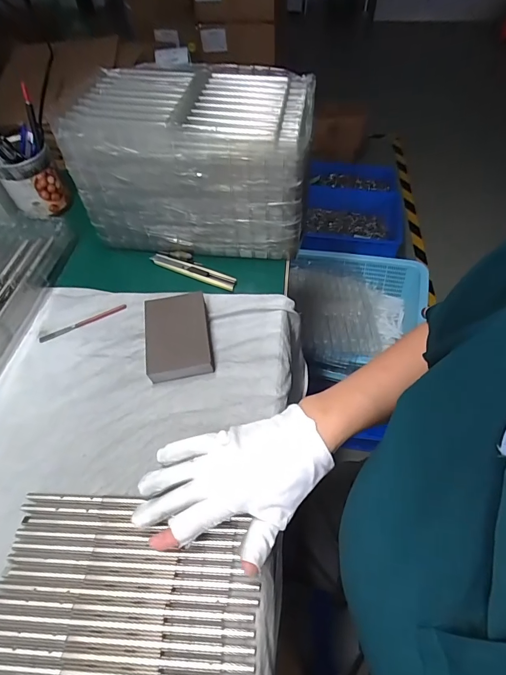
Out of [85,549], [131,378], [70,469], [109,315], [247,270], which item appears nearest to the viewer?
[85,549]

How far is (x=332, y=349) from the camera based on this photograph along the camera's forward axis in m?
0.723

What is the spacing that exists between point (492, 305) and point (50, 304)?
0.478m

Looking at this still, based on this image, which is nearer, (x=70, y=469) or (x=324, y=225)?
(x=70, y=469)

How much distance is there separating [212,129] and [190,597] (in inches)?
17.26

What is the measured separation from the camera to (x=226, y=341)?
1.457 ft

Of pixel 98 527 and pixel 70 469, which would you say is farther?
pixel 70 469

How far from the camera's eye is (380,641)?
21.6 centimetres

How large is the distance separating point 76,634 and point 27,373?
0.266 m

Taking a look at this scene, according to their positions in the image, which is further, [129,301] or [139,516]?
[129,301]

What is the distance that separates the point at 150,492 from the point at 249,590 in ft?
0.371

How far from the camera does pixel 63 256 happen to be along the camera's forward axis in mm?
527

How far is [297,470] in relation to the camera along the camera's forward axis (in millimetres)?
298

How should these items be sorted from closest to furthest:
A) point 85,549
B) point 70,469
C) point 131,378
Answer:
point 85,549 < point 70,469 < point 131,378

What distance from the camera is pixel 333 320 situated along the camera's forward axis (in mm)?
787

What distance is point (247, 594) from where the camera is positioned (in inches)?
11.69

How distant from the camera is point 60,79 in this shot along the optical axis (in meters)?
0.968

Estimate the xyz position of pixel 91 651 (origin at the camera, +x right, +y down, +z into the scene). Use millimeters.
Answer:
(-122, 236, 281)

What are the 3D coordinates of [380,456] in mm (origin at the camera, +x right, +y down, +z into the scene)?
(92, 85, 270)

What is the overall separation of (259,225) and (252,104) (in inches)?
5.23

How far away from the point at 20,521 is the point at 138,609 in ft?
0.445

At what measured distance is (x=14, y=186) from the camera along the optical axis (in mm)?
541

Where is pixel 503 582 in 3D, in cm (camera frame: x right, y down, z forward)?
(10.7, 10.4, 15.8)
